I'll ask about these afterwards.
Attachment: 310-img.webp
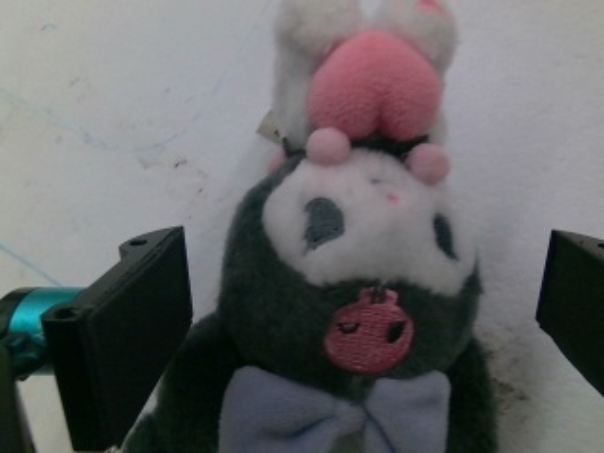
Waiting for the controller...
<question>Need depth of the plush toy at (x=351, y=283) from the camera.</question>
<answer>7.9 cm.</answer>
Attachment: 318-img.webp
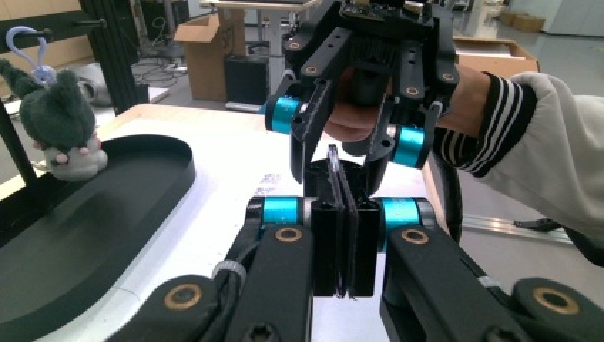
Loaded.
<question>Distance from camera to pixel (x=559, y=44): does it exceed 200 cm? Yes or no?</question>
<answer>Yes.</answer>
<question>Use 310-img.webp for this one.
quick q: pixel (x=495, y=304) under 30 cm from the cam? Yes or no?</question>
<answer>Yes.</answer>
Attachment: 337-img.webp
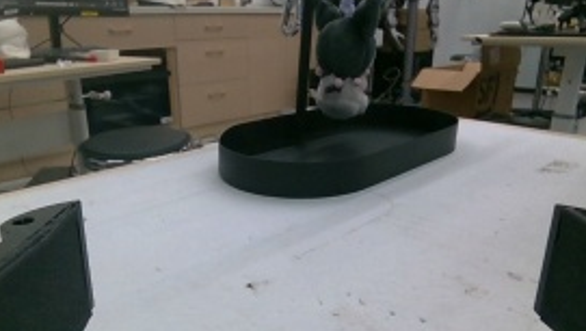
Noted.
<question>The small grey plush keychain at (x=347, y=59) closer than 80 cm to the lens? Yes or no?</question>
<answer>Yes.</answer>
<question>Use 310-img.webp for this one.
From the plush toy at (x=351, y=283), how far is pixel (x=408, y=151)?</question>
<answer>3.5 cm.</answer>
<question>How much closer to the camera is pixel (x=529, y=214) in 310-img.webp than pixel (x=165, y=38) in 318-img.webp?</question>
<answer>303.2 cm.</answer>
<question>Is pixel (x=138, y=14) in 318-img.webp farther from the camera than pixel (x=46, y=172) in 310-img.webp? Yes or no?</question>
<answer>Yes.</answer>
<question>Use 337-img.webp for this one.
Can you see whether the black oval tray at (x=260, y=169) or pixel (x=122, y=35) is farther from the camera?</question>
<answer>Pixel (x=122, y=35).</answer>
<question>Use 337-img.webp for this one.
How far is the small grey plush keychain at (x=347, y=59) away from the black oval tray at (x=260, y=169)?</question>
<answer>18.3 cm.</answer>
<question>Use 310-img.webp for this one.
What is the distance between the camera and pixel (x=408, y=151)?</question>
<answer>9.4 cm.</answer>
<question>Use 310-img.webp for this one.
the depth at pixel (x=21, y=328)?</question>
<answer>7.2 cm.</answer>
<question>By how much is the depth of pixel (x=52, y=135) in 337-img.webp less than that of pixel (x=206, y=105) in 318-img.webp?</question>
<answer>28.9 cm.</answer>
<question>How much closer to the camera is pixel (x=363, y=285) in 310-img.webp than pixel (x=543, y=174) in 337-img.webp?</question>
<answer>35.8 cm.</answer>
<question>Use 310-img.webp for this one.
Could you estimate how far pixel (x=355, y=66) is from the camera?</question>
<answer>8.7 cm.</answer>
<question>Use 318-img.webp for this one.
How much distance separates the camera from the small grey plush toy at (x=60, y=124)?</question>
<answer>30.5 cm.</answer>
